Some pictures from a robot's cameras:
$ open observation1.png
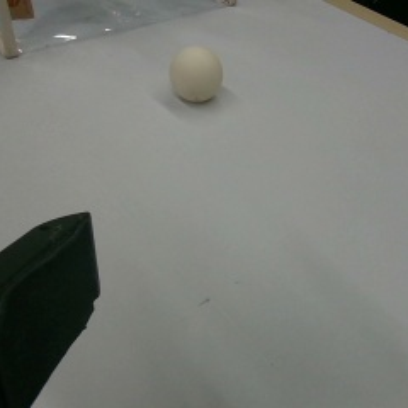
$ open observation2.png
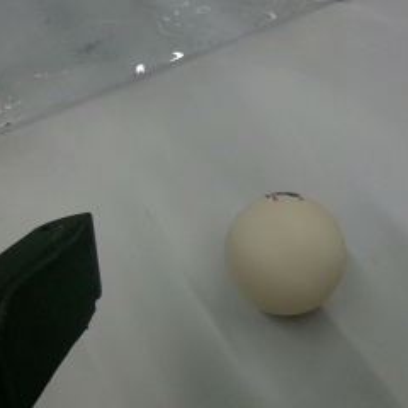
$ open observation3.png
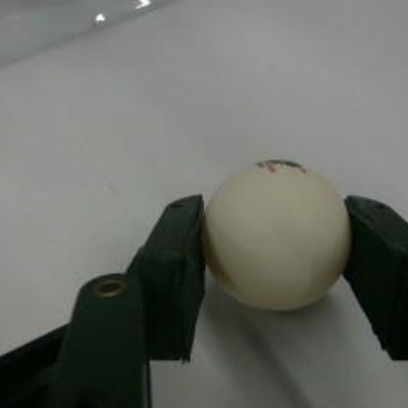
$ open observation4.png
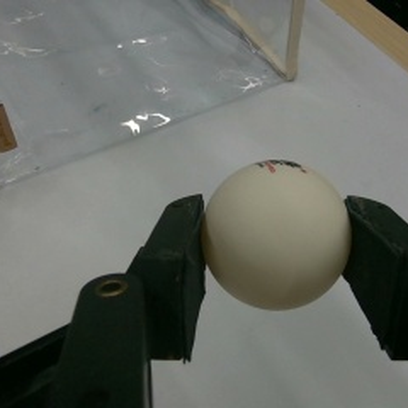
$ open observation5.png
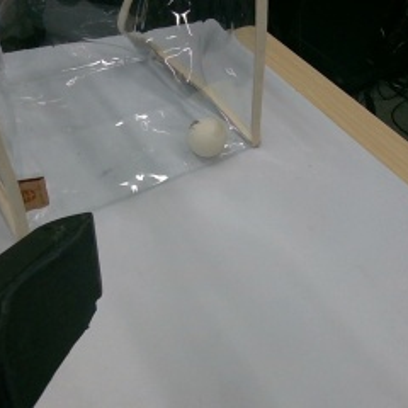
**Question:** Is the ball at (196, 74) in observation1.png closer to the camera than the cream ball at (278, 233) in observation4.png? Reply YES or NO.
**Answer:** NO

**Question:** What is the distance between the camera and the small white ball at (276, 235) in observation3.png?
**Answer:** Approx. 72 mm

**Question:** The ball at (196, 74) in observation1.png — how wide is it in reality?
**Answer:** Approx. 39 mm

